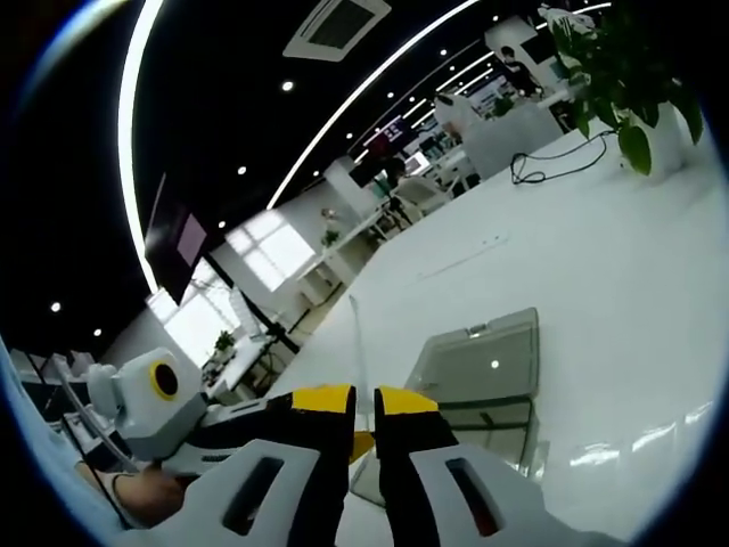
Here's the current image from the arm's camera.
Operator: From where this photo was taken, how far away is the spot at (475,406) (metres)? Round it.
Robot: 0.2 metres.
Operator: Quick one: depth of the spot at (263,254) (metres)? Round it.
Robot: 5.0 metres.
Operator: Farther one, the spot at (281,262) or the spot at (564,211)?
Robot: The spot at (281,262).
